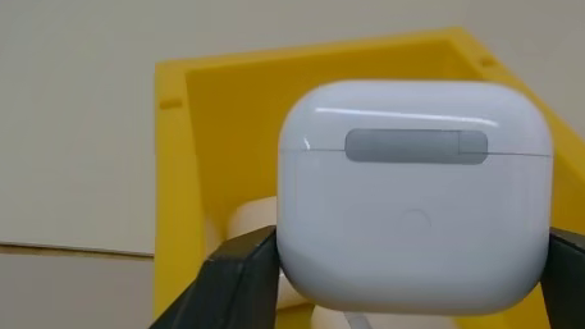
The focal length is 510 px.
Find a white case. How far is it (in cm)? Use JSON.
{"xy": [414, 199], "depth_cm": 9.0}
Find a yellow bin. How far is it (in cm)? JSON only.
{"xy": [192, 165], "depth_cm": 14.2}
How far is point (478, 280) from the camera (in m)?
0.089
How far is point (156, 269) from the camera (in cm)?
10.9
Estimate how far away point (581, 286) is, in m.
0.081
